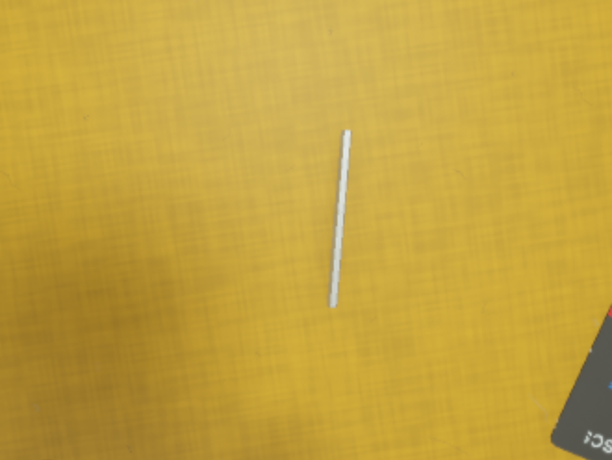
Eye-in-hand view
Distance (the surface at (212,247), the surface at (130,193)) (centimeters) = 3.2
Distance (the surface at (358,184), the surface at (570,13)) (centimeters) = 8.8
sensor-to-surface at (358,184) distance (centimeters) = 20.4
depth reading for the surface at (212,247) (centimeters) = 19.8
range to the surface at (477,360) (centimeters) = 21.7
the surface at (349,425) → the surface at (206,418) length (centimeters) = 4.8
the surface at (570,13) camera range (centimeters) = 20.8
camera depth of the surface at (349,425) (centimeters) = 21.3
